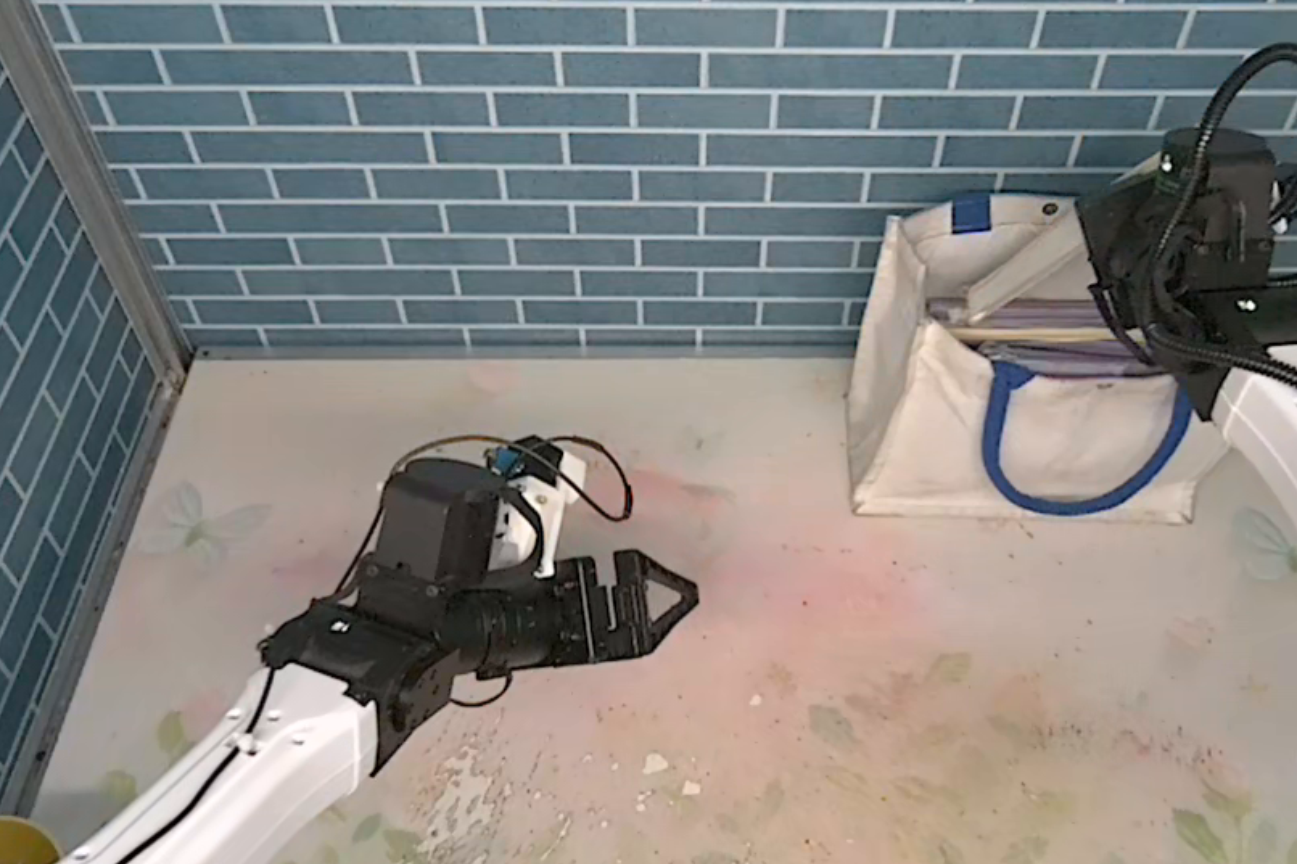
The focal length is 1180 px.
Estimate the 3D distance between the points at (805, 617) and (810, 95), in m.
0.459
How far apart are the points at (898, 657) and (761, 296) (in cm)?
41.2
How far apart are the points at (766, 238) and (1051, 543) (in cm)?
39.8
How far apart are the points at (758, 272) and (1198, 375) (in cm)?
59.2
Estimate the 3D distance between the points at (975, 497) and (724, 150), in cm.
39.5
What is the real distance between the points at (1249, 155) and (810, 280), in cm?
56.3
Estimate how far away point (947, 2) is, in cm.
97.2
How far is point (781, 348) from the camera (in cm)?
126.8
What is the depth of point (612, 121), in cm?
105.6
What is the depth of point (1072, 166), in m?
1.098
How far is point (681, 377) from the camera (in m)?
1.227
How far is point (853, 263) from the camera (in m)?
1.183
